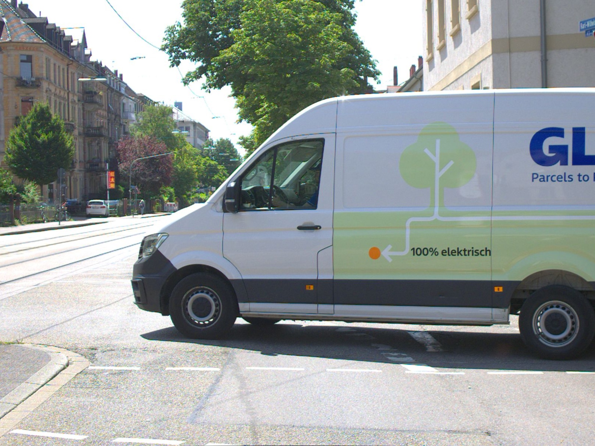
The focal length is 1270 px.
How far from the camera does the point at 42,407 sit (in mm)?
9246

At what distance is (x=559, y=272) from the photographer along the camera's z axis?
467 inches

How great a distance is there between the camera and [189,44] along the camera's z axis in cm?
6087

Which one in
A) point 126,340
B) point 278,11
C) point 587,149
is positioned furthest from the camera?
point 278,11

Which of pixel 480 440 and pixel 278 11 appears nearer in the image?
pixel 480 440

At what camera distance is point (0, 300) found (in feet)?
61.1

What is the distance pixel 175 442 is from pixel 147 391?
2154 millimetres

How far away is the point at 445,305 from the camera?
12289 mm

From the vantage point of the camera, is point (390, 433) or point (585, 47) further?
point (585, 47)

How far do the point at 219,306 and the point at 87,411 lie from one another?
4.07 metres

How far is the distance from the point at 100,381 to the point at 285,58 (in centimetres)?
4242

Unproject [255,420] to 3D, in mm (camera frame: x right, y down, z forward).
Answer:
(-291, 1361, 8858)

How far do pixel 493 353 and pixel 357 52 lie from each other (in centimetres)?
5058

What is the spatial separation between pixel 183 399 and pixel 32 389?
1.22 metres

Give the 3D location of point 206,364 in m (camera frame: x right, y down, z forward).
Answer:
(-0.82, 1.27, 11.49)

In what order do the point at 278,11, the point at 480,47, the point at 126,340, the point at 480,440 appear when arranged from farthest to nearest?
the point at 278,11, the point at 480,47, the point at 126,340, the point at 480,440

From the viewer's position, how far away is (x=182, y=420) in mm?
8732

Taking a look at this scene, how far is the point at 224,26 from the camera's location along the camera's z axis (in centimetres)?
6049

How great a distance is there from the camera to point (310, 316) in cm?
1288

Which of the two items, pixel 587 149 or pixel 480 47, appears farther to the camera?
pixel 480 47

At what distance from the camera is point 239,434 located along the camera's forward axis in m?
8.34

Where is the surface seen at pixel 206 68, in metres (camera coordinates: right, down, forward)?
(-4.65, -7.84, 65.23)

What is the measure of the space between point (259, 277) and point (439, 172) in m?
2.14
